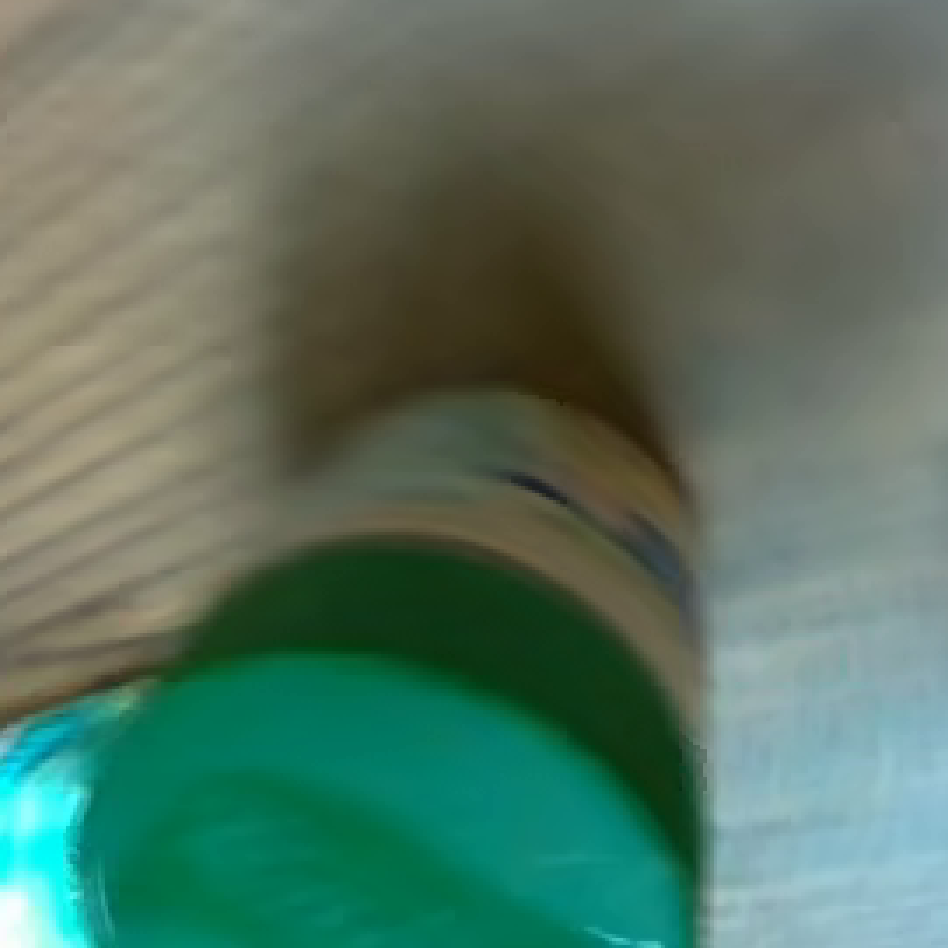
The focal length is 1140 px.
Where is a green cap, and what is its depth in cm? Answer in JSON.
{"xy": [397, 841], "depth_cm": 10.4}
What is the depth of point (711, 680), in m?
0.19
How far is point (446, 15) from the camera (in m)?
0.16
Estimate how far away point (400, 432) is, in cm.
17.0
